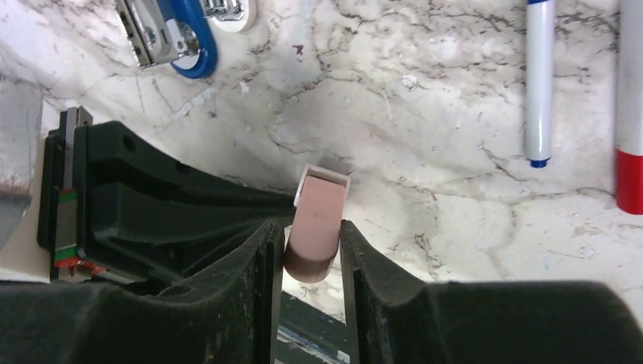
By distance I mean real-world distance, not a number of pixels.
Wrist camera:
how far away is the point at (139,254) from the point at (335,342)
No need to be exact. About 224 mm.
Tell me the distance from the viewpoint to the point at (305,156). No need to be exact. About 213 mm.
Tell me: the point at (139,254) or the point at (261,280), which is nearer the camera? The point at (261,280).
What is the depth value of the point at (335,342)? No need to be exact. About 310 mm.
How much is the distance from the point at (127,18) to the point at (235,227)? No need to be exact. About 122 mm.
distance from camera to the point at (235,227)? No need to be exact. About 185 mm.
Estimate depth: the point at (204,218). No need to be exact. About 168 mm.
